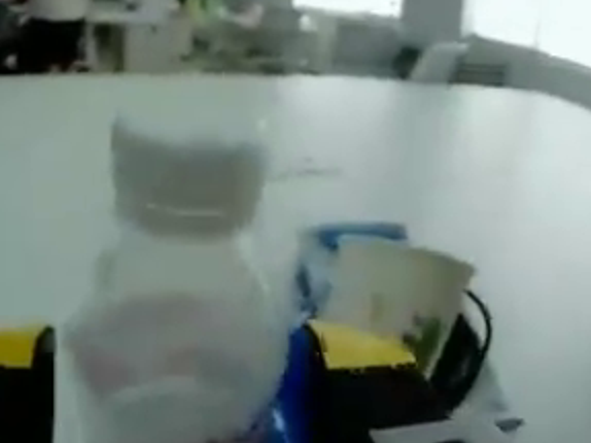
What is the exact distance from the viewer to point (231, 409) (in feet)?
0.310

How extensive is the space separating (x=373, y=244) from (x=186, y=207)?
0.447 feet

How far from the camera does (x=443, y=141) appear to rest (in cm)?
75.7

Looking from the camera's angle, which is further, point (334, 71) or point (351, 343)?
point (334, 71)

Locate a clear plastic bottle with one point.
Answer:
[176, 382]

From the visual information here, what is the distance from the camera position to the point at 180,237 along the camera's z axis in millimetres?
82

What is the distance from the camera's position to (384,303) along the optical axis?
0.614 ft

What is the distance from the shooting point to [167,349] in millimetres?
85

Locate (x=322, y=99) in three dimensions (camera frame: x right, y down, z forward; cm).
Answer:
(6.4, -25.8, 92.4)

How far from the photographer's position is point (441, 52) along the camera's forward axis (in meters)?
1.353

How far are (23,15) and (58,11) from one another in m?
0.249

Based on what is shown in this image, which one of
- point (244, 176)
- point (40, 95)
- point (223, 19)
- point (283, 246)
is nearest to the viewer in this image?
point (244, 176)

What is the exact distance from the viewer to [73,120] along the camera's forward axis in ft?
1.919

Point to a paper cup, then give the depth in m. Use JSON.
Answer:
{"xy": [400, 295], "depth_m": 0.187}

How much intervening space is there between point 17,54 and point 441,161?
2391 millimetres

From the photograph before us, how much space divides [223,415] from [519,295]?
339mm

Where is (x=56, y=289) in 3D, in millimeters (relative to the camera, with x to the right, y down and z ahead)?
(-160, 52, 268)

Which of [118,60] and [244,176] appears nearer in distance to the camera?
[244,176]

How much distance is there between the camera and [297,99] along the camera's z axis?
0.899 m
